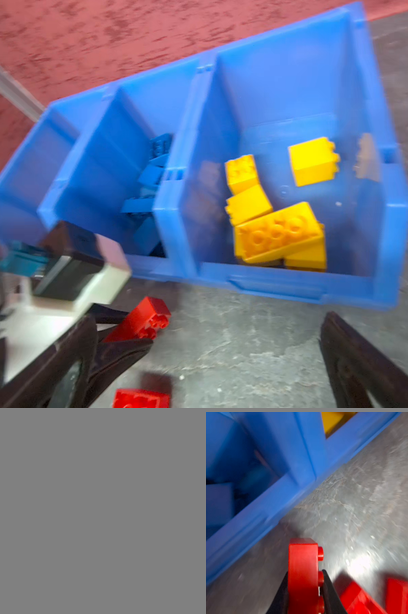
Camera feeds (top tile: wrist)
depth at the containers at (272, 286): 18.1 centimetres
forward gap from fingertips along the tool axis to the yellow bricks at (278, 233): 10.0 centimetres
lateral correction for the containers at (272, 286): right
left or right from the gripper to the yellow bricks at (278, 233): right
